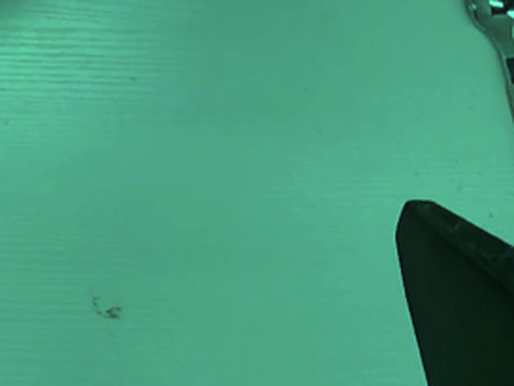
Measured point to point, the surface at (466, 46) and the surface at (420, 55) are 3.1 centimetres apart.
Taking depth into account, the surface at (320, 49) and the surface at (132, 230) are 15.3 centimetres apart.
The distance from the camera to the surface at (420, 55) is 45.1 centimetres.
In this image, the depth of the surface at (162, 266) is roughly 40.7 centimetres.
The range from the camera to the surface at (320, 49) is 43.7 centimetres.
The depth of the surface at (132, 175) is 40.7 centimetres.
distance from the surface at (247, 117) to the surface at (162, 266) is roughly 9.7 centimetres
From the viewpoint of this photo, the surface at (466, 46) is 45.8 centimetres away.
